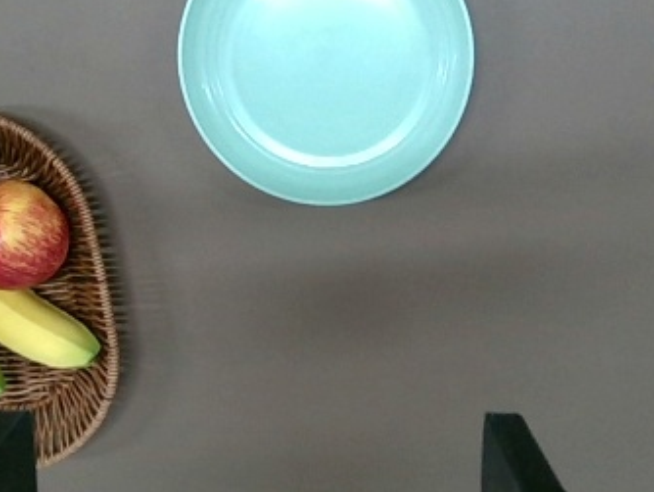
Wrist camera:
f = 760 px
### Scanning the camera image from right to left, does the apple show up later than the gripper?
yes

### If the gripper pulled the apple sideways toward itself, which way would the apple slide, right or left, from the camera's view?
right

